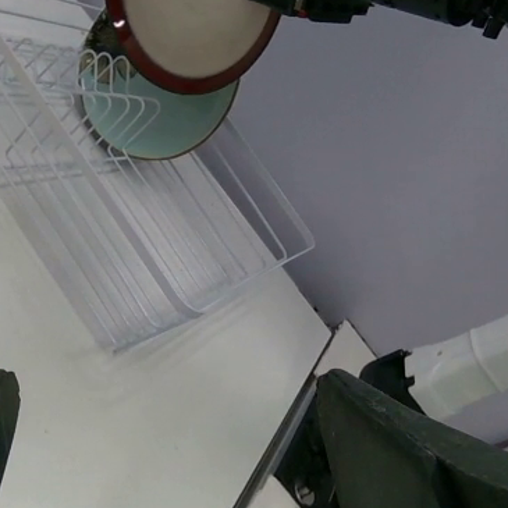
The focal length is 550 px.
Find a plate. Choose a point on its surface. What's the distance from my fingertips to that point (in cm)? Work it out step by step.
Where the fingertips would meet: pixel (166, 372), depth ≈ 14.9 cm
Plate: pixel (191, 29), depth ≈ 52.2 cm
Forward = object depth − fingertip depth = 52.2 − 14.9 = 37.3 cm
Right of the fingertips ≈ 0.9 cm
Down from the fingertips ≈ -28.9 cm
Distance = √(forward² + right² + down²) = √(37.3² + 0.9² + (-28.9)²) = 47.2 cm
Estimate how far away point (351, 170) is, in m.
0.794
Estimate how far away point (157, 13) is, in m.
0.519
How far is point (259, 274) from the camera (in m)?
0.636
